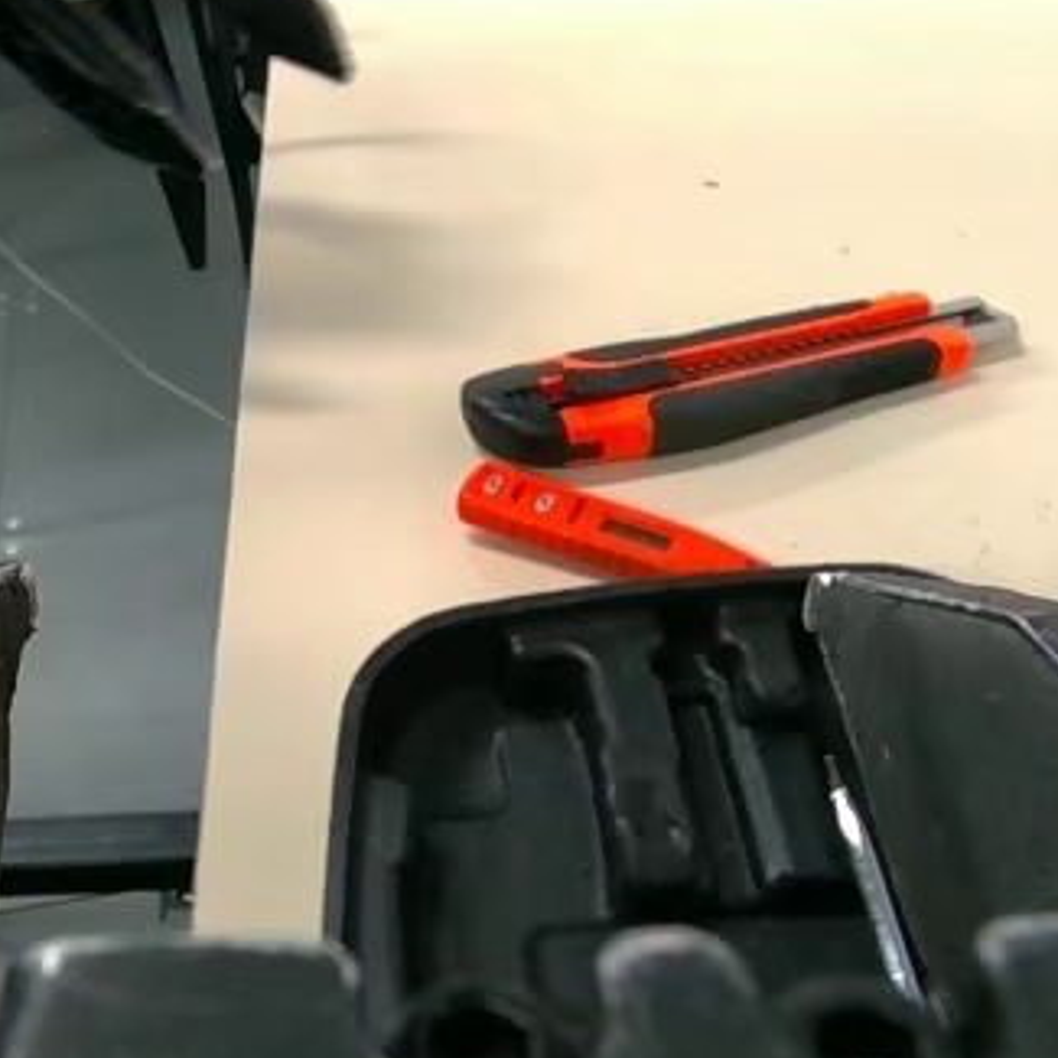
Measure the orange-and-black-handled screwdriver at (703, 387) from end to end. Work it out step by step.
True span ≈ 15.2 cm
Endpoints: (474, 431), (1018, 328)
Span in the image = √((1018 - 474)² + (431 - 328)²) = 554 px
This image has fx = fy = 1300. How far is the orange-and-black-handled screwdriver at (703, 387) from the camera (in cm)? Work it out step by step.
Depth = focal length · true span / span in the image = 1300 · 15.2 / 554 = 35.7 cm
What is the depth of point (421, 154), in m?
0.462
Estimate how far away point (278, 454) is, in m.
0.356
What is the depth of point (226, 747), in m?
0.288
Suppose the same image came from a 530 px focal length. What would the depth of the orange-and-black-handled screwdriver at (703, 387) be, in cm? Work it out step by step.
Depth = focal length · true span / span in the image = 530 · 15.2 / 554 = 14.5 cm
